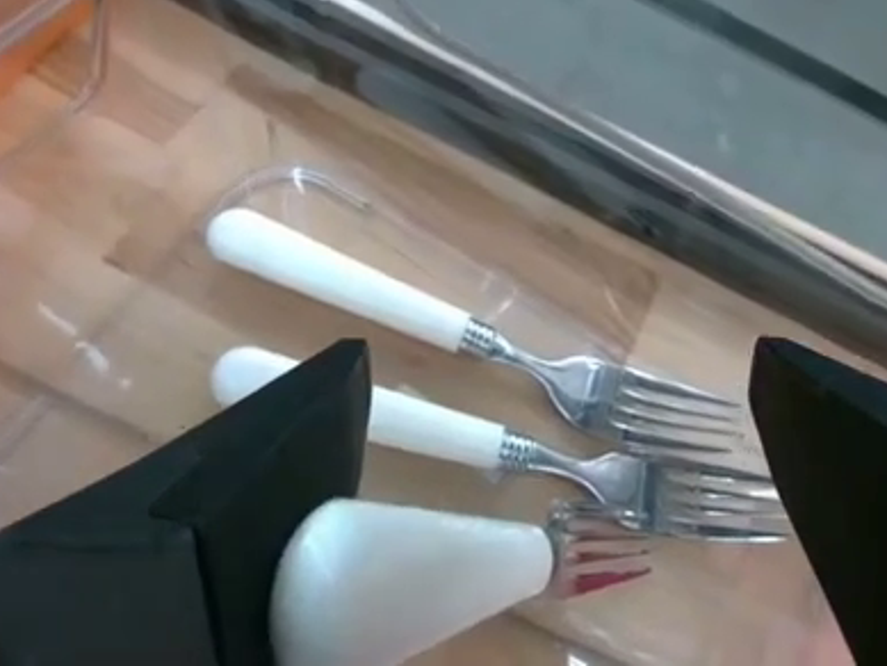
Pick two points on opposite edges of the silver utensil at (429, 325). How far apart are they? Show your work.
Real size ≈ 18.0 cm
Edge pixels: (209, 238), (734, 446)
Size in pixels = √((734 − 209)² + (446 − 238)²) = 565 px
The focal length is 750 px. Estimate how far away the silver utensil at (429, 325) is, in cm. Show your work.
Distance from the camera = focal length × real size ÷ size in pixels = 750 × 18.0 ÷ 565 = 23.9 cm
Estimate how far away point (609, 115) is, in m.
1.361
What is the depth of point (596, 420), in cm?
23.4
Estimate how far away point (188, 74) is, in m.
0.264
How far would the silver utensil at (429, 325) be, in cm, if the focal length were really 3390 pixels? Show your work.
Distance from the camera = focal length × real size ÷ size in pixels = 3390 × 18.0 ÷ 565 = 108.0 cm
